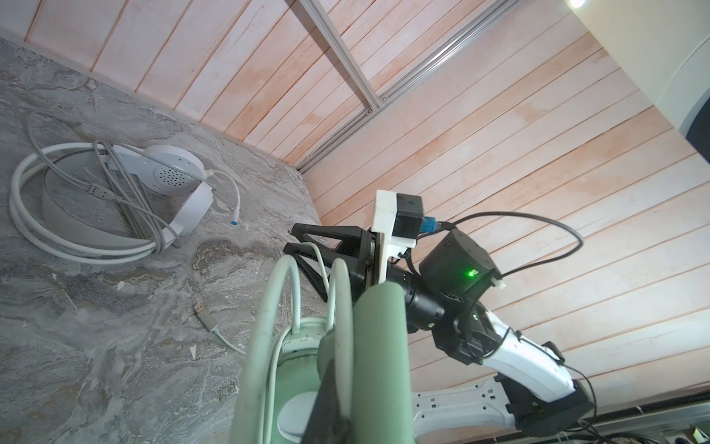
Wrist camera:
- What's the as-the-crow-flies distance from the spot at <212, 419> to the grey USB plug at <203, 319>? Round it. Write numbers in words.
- Thirteen centimetres.
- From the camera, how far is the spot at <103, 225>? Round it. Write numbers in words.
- Thirty-six centimetres.
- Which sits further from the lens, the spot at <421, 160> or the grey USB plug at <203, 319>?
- The spot at <421, 160>.
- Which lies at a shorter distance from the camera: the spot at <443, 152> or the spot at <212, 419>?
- The spot at <212, 419>.
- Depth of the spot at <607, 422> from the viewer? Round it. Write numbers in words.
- Fifty-eight centimetres.
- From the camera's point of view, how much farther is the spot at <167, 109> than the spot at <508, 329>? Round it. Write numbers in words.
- Twenty centimetres.
